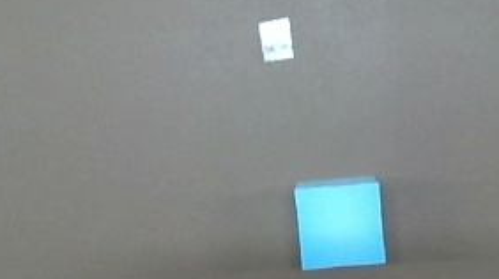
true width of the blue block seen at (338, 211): 6.3 cm
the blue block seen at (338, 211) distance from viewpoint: 52.0 cm
